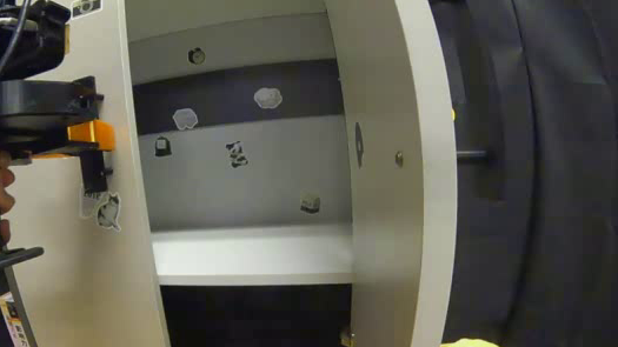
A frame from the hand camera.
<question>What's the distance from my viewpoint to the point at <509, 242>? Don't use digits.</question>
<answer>Seventy-four centimetres</answer>
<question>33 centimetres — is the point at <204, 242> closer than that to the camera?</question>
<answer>No</answer>
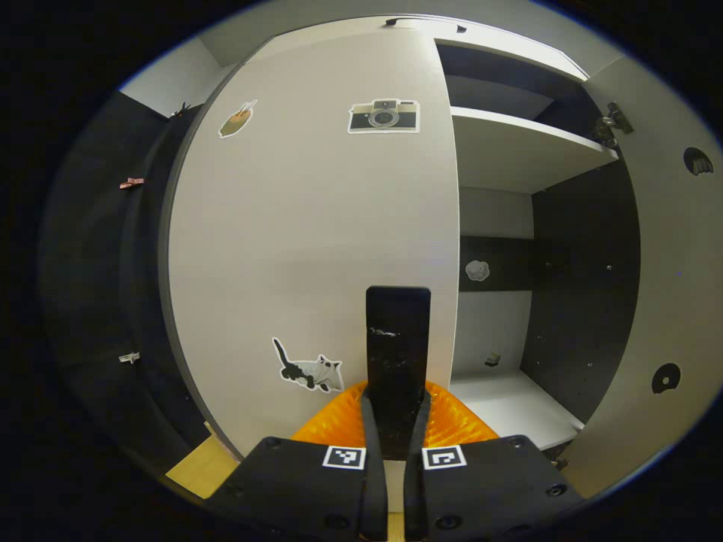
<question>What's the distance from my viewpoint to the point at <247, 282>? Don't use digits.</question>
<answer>Seventeen centimetres</answer>
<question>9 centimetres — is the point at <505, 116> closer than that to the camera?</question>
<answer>No</answer>
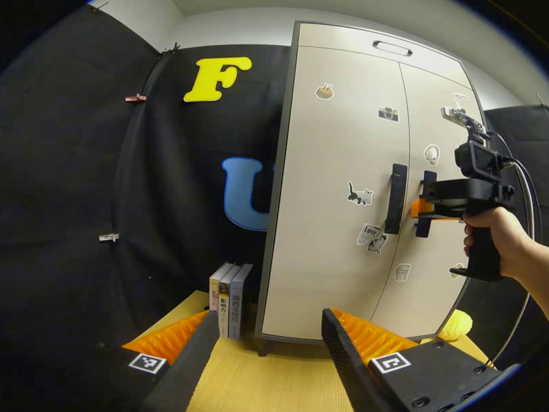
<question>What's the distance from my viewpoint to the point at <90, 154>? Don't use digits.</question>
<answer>Fifty-nine centimetres</answer>
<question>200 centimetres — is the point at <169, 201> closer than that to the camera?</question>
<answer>Yes</answer>
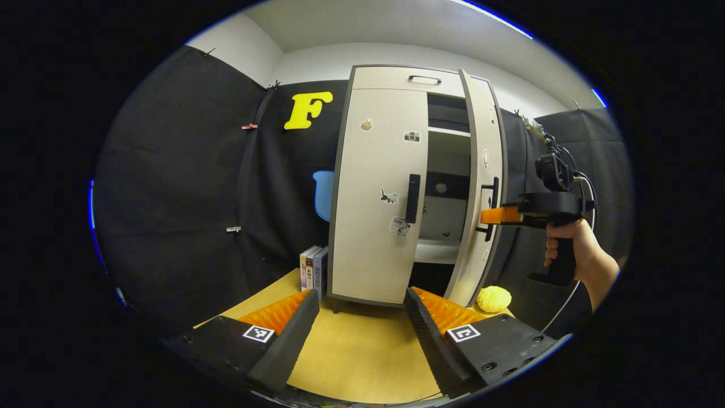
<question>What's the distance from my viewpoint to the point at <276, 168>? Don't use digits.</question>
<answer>Ninety-seven centimetres</answer>
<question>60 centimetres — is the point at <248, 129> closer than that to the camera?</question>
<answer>No</answer>
